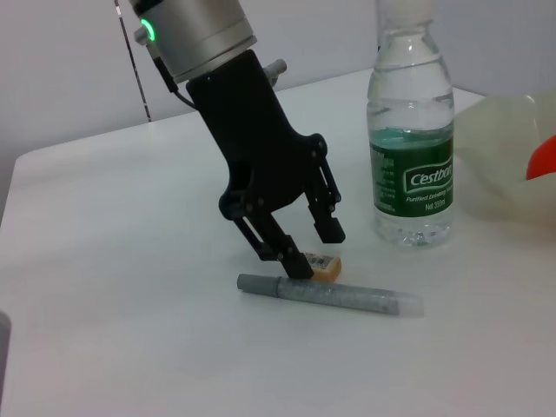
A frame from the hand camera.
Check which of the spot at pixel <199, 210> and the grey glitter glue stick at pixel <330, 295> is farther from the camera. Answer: The spot at pixel <199, 210>.
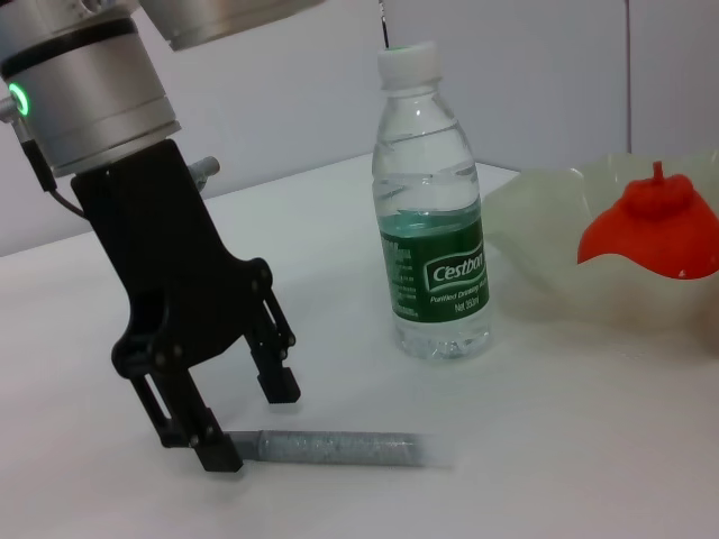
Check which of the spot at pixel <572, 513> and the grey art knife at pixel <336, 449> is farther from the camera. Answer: The grey art knife at pixel <336, 449>.
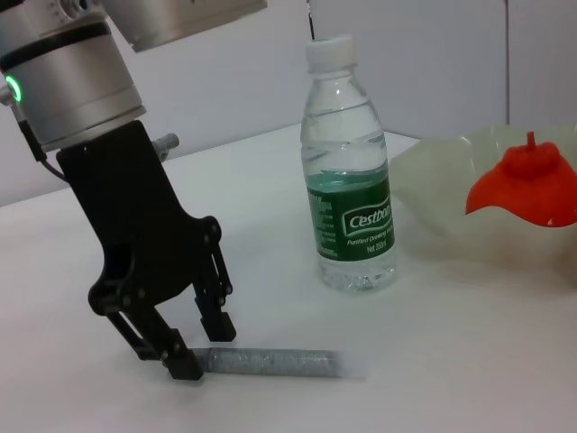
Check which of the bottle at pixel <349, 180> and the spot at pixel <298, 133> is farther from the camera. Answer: The spot at pixel <298, 133>.
